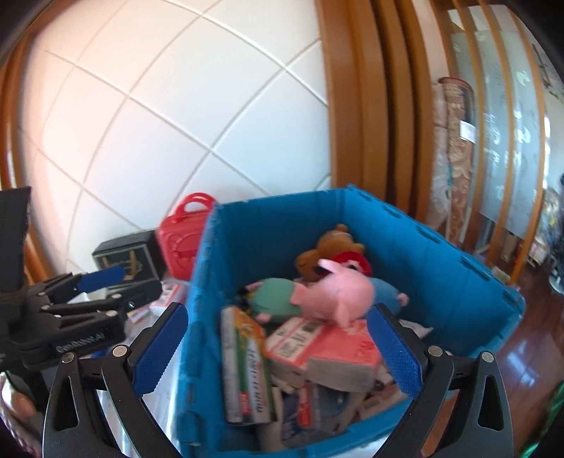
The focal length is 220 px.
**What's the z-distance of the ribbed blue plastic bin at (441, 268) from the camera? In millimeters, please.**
about 292 mm

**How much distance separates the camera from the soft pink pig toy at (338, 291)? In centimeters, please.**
about 29.4 cm

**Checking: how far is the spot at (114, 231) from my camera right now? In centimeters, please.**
about 74.5 cm

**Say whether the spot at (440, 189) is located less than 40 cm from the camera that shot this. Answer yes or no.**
no

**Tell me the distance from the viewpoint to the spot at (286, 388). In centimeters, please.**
about 25.9 cm

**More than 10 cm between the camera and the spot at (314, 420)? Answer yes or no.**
yes

